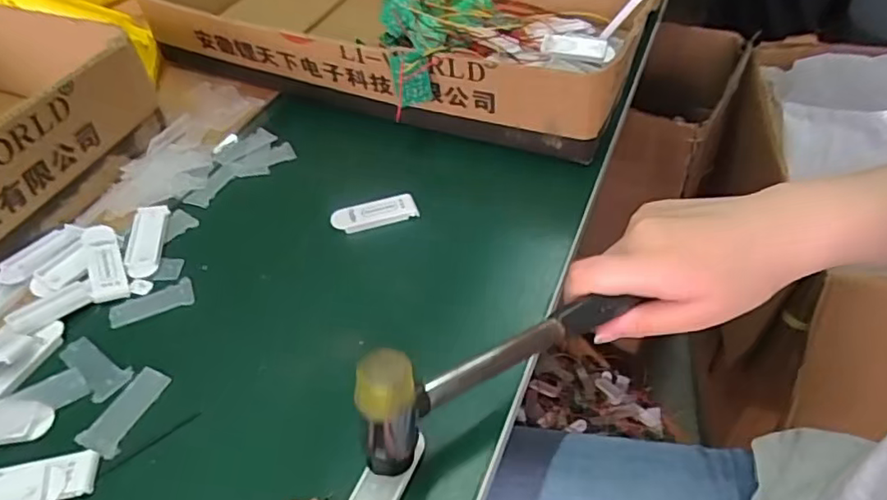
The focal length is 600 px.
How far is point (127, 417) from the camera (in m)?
0.308
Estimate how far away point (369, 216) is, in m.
0.405
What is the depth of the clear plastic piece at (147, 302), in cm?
36.4
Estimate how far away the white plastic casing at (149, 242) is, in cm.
38.8
